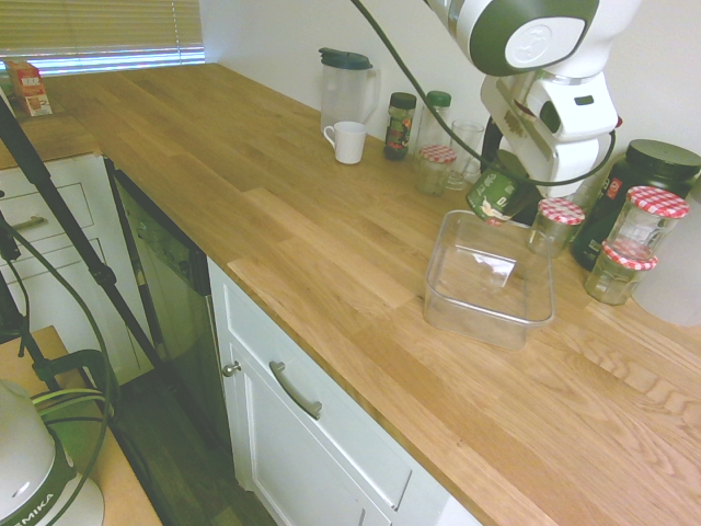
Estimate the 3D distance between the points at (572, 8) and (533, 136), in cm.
16.9
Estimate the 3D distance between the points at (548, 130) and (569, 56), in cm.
8.8
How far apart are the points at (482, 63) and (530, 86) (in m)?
0.099
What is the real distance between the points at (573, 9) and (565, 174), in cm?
16.9
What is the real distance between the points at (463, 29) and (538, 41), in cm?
6.3
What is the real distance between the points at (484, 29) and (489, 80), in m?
0.225
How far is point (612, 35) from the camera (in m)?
0.394
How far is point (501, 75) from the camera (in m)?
0.395
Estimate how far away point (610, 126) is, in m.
0.432
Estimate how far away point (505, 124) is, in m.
0.549
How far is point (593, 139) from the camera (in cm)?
44.7
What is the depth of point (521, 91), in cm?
46.5
